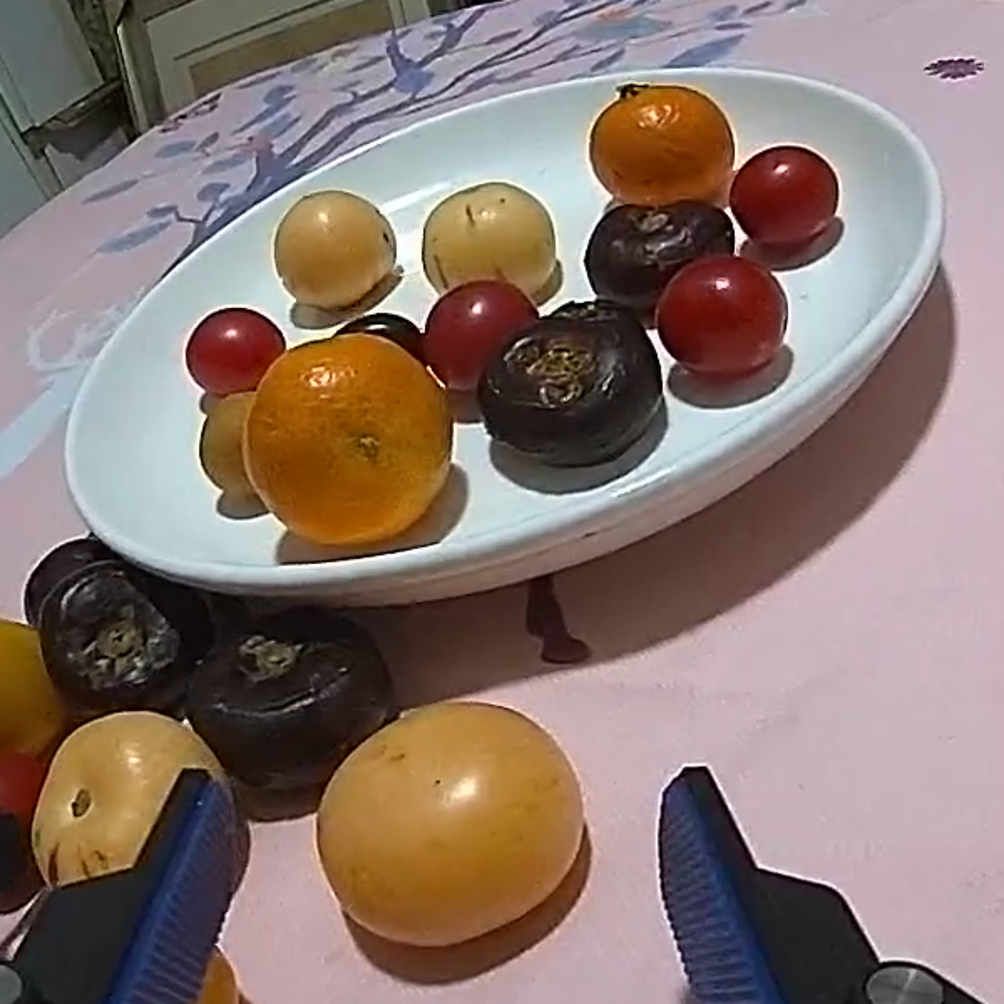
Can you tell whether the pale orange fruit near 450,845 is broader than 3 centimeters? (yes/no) yes
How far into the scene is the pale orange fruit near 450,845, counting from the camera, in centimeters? 15 centimeters
